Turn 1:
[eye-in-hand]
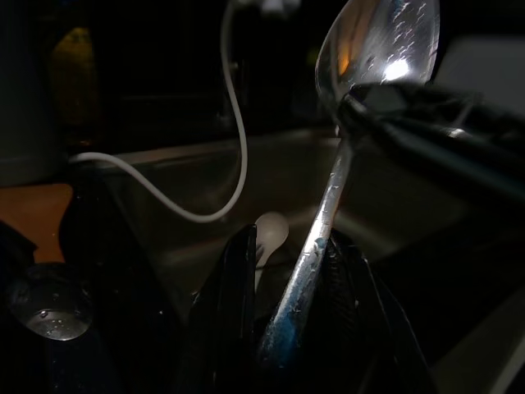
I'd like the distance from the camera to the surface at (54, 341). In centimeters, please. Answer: 18.3 centimeters
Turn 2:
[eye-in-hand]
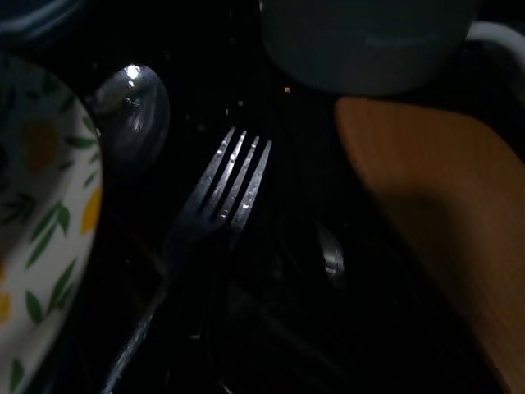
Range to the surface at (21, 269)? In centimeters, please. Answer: 9.3 centimeters
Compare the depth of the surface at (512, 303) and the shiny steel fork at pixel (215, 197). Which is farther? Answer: The shiny steel fork at pixel (215, 197)
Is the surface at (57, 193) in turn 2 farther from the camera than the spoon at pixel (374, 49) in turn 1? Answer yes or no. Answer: No
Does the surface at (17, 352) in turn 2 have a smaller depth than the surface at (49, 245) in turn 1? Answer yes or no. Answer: Yes
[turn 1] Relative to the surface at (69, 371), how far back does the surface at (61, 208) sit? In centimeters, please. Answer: 15.0 centimeters
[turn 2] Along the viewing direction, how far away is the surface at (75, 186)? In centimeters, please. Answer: 10.5 centimeters
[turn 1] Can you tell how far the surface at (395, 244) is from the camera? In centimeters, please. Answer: 66.1 centimeters
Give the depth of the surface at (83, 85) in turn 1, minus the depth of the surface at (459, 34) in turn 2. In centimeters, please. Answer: 33.2 centimeters
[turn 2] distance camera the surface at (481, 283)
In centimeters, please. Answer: 10.5 centimeters
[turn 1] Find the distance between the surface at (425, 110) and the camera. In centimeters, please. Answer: 9.6 centimeters
